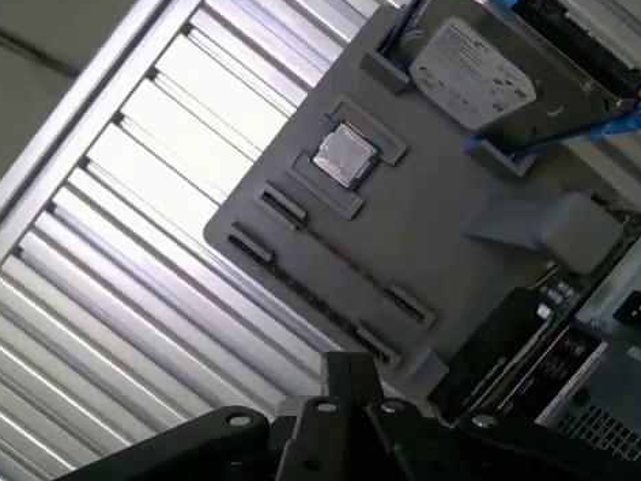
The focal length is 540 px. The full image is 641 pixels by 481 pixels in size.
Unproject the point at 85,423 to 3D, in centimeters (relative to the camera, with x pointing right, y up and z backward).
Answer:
(-16.9, -13.1, -38.3)

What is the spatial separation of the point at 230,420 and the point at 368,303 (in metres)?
0.27

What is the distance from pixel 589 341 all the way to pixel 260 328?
21.7 centimetres

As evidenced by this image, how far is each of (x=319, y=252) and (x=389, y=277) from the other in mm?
52

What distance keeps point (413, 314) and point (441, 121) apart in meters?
0.13

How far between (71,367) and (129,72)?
212mm

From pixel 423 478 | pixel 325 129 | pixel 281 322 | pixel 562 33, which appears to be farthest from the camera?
pixel 281 322

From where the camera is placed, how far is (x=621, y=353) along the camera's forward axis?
31.4 cm

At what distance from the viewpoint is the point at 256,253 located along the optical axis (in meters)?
0.35

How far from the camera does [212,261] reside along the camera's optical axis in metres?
0.38

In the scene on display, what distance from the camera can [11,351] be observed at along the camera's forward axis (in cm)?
37.8

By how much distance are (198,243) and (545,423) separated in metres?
0.25

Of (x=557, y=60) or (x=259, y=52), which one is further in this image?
(x=259, y=52)

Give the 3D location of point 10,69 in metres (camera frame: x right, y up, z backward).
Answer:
(-0.652, 0.359, -1.097)

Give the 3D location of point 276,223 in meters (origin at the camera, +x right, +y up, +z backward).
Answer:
(-0.030, 0.012, -0.364)

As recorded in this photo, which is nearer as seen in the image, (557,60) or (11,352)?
(557,60)

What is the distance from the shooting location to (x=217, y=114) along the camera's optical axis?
368 mm

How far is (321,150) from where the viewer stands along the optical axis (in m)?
0.35

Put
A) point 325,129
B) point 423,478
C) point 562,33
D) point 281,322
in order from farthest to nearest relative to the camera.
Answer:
point 281,322, point 325,129, point 562,33, point 423,478

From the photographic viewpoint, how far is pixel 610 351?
323mm

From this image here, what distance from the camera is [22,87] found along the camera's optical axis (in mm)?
1102

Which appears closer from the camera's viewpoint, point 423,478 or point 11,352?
point 423,478

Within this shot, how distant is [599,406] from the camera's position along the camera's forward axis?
0.30 metres
